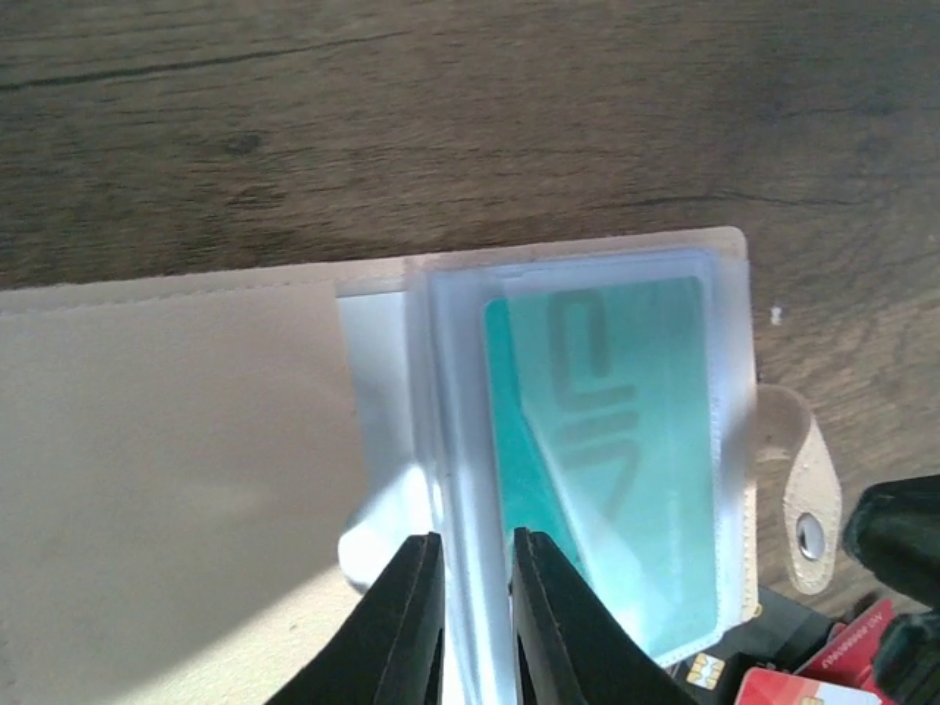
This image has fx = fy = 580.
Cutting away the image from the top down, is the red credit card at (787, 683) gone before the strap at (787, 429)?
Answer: no
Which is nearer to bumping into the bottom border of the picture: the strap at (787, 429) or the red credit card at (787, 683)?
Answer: the red credit card
